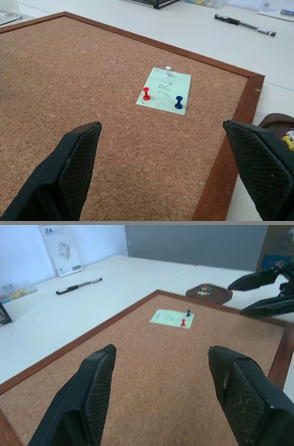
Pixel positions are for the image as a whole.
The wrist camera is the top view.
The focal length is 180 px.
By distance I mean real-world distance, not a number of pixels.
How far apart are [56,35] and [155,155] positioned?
26.5 centimetres

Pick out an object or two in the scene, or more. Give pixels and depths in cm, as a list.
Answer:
- green note (163, 90): 20.2 cm

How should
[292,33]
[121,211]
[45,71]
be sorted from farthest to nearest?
[292,33] → [45,71] → [121,211]

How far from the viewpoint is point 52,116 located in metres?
0.165

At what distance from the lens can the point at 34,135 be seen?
0.149m

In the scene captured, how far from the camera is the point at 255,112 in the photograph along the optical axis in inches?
7.25

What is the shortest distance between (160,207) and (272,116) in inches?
5.91

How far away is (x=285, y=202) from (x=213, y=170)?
0.250 feet

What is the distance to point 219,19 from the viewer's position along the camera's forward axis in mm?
442

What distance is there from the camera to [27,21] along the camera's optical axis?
32.2 cm

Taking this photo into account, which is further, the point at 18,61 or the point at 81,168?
the point at 18,61

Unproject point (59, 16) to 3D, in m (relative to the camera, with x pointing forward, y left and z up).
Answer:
(0.353, 0.170, 0.188)

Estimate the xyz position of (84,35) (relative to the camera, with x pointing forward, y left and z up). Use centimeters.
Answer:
(29.8, 10.1, 12.7)

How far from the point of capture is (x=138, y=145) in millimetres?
148

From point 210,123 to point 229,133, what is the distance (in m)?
0.076

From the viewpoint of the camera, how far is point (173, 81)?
0.217 m

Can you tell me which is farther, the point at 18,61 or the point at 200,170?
the point at 18,61

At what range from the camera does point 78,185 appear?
0.227 ft
